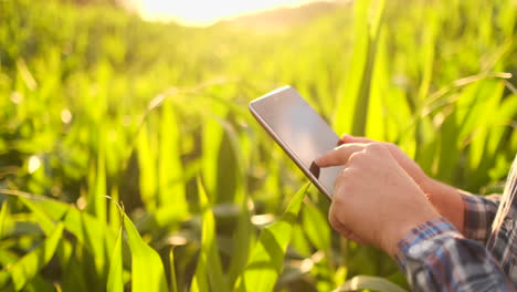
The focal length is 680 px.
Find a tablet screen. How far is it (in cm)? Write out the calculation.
Pixel: (298, 132)
Endpoints: (268, 93), (335, 180)
Apparent size = √((335 − 268)² + (180 − 93)²) = 110 px
Actual size ≈ 16.2 cm
Distance = focal length × actual size ÷ apparent size = 680 × 16.2 ÷ 110 = 100.1 cm
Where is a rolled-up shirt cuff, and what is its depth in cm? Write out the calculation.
Pixel: (423, 240)
Endpoints: (396, 258), (450, 222)
Apparent size = √((450 − 396)² + (258 − 222)²) = 65 px
Actual size ≈ 7.9 cm
Distance = focal length × actual size ÷ apparent size = 680 × 7.9 ÷ 65 = 82.6 cm
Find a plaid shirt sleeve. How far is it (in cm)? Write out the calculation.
Pixel: (479, 216)
Endpoints: (475, 239), (482, 196)
Apparent size = √((482 − 475)² + (239 − 196)²) = 44 px
Actual size ≈ 6.5 cm
Distance = focal length × actual size ÷ apparent size = 680 × 6.5 ÷ 44 = 100.5 cm
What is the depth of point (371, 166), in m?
0.880
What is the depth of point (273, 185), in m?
1.372
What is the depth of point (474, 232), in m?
1.015
